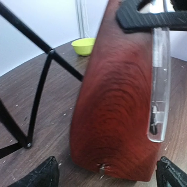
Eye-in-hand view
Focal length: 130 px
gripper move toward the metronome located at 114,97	right: 0.5 cm, then up: 4.5 cm, then forward: 3.0 cm
